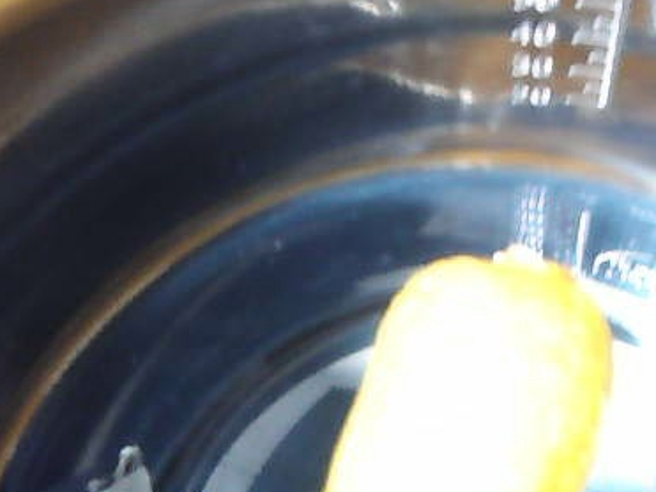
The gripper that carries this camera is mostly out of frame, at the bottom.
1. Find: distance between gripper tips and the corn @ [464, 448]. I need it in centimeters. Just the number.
2.2
